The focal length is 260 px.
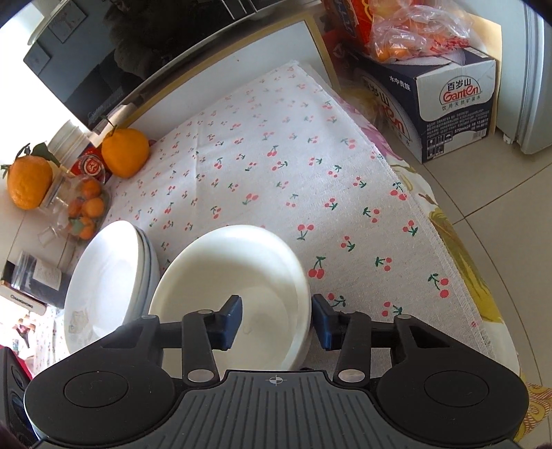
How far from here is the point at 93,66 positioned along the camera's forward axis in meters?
0.277

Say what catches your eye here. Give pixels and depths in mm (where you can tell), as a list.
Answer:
- water carton [449,107]
- bowl [242,269]: 162 mm

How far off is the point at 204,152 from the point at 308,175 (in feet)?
0.580

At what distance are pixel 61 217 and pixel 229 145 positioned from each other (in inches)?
13.28

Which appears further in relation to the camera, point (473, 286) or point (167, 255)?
point (167, 255)

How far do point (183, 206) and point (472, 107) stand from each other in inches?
24.32

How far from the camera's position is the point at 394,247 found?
166 mm

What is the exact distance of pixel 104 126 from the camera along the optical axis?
398 mm

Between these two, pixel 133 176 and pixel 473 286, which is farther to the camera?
pixel 133 176

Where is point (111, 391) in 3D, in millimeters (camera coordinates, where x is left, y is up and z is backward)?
(39, -36, -43)

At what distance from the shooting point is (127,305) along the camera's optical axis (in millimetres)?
185

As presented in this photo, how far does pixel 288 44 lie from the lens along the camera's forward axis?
0.377m

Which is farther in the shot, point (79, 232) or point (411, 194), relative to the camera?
point (79, 232)

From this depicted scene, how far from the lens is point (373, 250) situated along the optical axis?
0.172 m

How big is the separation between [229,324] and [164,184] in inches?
12.09

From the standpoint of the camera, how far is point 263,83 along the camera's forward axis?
0.379 meters

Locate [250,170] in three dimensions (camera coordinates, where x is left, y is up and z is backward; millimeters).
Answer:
(28, 74, -274)

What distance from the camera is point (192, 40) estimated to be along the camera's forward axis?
306mm
